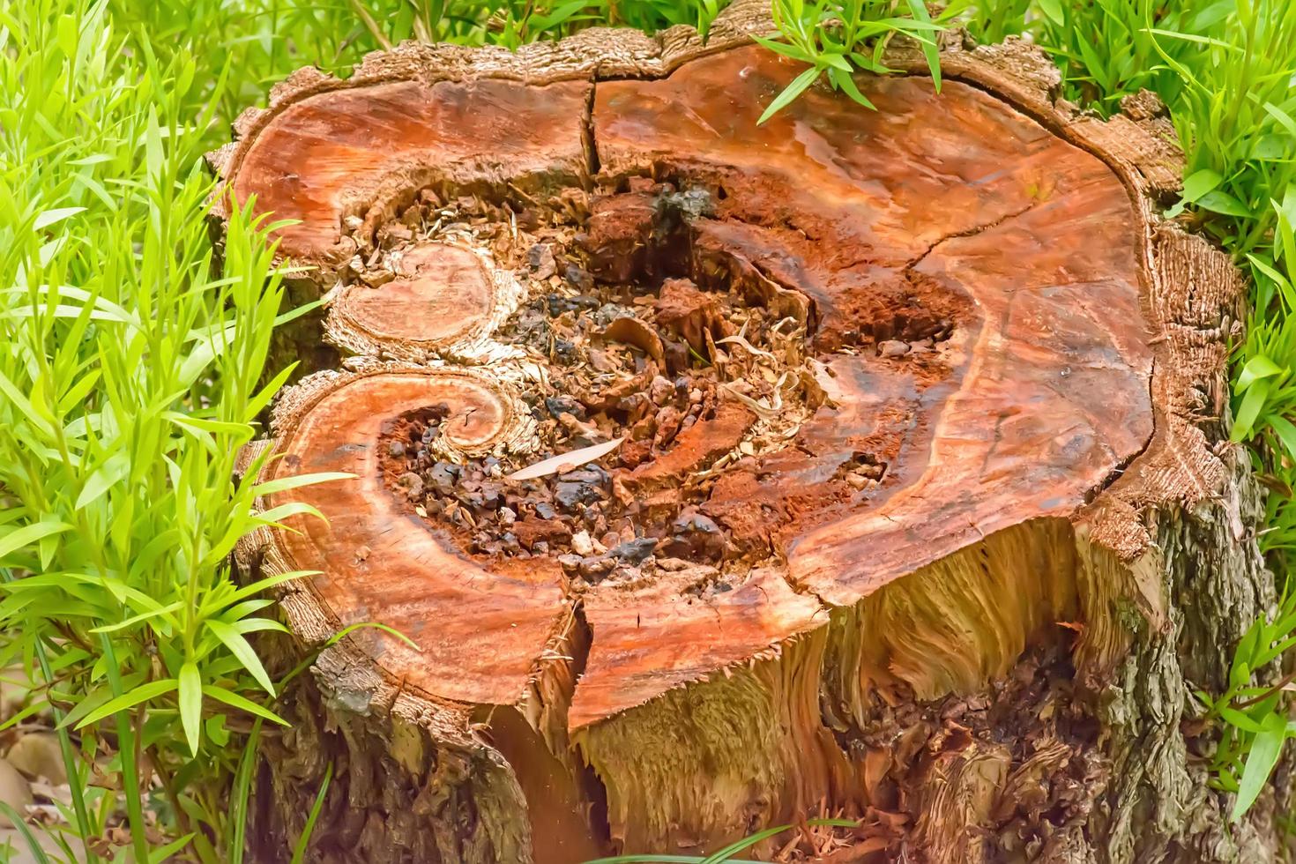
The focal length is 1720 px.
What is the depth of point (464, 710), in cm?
83.5
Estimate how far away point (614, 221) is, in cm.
107.9
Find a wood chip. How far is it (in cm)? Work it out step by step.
Pixel: (564, 461)
Edge pixels: (504, 478), (623, 439)
Apparent size = √((623 − 504)² + (478 − 439)²) = 125 px
Actual size ≈ 7.0 cm
Depth = focal length × actual size / apparent size = 1720 × 7.0 / 125 = 96.3 cm
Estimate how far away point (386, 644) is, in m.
0.861
